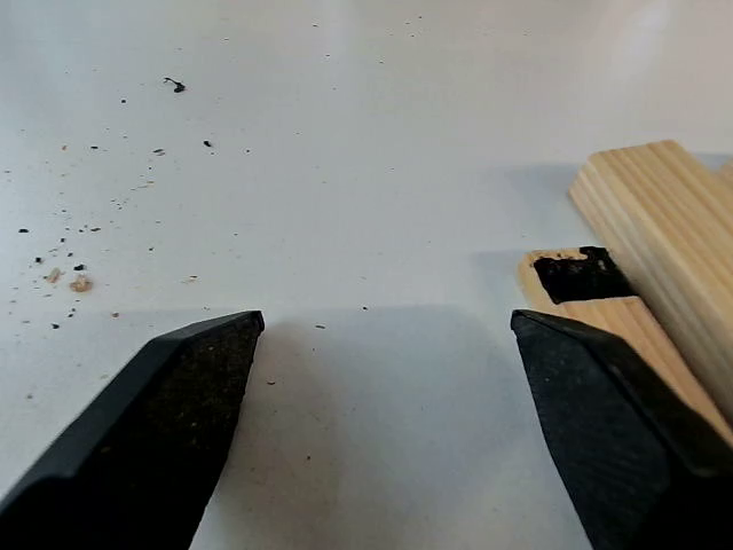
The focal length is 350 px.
Operator: does point (119, 230) sit further than 81 mm away from the lens
Robot: yes
Operator: distance from camera to point (597, 277)?
Robot: 115 mm
Operator: how far away is point (21, 380) from the camera in this shot
Robot: 90 mm
Operator: Given 50 mm, is point (365, 471) nearer the camera than that?
Robot: no
Operator: Is point (562, 342) at less than 140 mm from the camera?
Robot: yes
Operator: What's the distance to point (328, 330) from the camera position?
Robot: 104 mm
Operator: Calculate the distance from point (365, 471) to point (328, 330).
Robot: 40 mm
Operator: I'd like the distance from the camera to point (655, 174).
Robot: 126 mm
